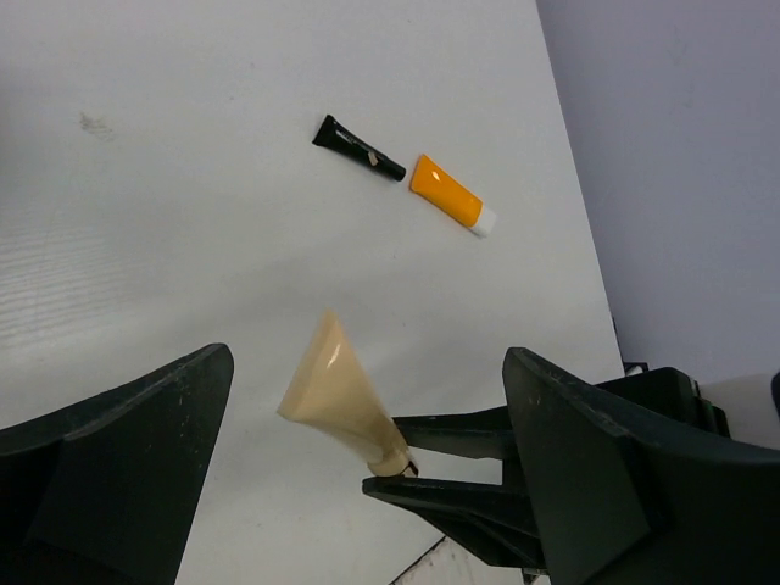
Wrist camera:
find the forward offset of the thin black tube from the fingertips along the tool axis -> About 30.3 centimetres.
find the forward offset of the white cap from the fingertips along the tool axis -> About 33.0 centimetres.
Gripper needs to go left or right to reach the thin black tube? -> Left.
